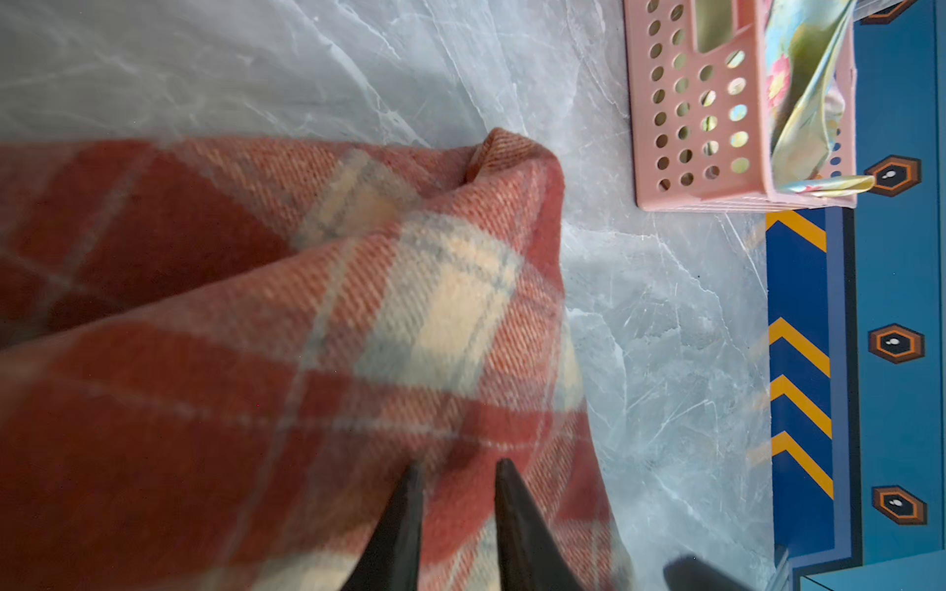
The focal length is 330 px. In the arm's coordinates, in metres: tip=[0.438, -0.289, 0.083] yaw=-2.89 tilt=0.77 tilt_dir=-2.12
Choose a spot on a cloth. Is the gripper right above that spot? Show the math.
Cloth: at (284, 318)
Going straight down, the gripper lands at: (448, 474)
Offset right in the image ≈ -0.045 m
Offset up in the image ≈ 0.043 m
Image right, in the arm's axes = (cos(yaw), sin(yaw)) = (cos(-2.89), sin(-2.89)) = (-0.969, -0.249)
Image up, in the arm's axes = (-sin(yaw), cos(yaw)) = (0.249, -0.969)
Move = offset right × image right + offset up × image up = -0.045 × (-0.969, -0.249) + 0.043 × (0.249, -0.969) = (0.054, -0.030) m
New position = tip + move = (0.438, -0.289) + (0.054, -0.030) = (0.492, -0.319) m
Distance to move = √(0.054² + (-0.030)²) = 0.062 m
Lined up (within 0.02 m)? 0.062 ≥ 0.02, so no
